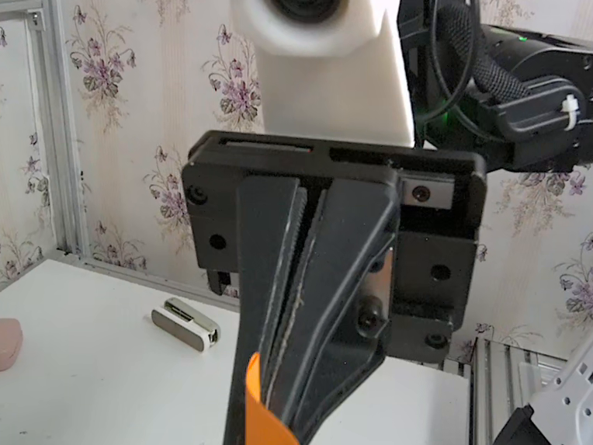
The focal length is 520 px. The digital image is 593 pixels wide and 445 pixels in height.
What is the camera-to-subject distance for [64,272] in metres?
0.86

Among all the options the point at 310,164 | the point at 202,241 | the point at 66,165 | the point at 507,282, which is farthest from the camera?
the point at 66,165

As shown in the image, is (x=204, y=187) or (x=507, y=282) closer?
(x=204, y=187)

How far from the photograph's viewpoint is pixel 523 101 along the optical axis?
0.780ft

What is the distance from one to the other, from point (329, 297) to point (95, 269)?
83.6 cm

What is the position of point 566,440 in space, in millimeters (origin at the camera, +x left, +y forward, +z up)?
(-235, 443, -178)

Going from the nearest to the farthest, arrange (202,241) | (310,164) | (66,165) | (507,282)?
(310,164), (202,241), (507,282), (66,165)

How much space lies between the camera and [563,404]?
17.79 inches

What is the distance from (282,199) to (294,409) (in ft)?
0.20

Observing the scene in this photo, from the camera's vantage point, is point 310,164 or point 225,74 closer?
point 310,164

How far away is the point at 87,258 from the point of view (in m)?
0.98

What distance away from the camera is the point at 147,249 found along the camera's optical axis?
958 mm

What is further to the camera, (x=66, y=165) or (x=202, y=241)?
(x=66, y=165)

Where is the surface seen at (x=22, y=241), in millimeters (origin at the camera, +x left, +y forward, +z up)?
(458, 884, -32)

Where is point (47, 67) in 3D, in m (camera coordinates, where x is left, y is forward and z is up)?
(0.392, 0.844, 0.227)

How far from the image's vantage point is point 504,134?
0.24 meters

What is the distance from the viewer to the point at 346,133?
0.592 feet

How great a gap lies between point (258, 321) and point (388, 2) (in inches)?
3.46

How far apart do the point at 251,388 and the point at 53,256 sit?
0.92 meters

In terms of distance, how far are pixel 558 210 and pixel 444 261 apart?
0.63 m

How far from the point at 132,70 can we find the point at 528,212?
2.058 feet

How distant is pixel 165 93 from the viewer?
0.83m

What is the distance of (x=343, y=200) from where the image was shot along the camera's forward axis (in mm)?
156
